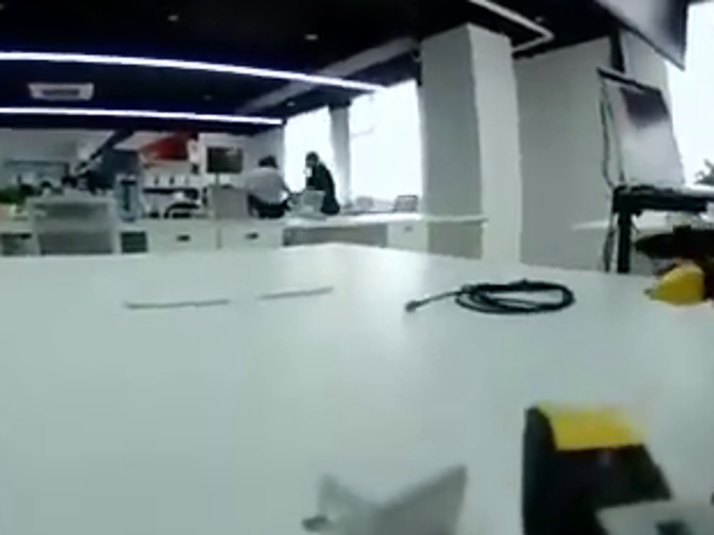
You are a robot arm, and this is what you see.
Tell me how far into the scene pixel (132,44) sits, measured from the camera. 4.258 meters
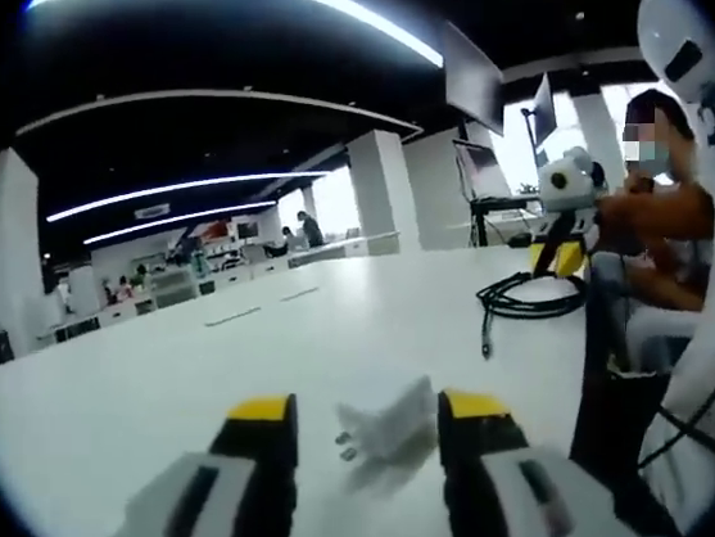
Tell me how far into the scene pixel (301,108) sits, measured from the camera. 3.309 meters
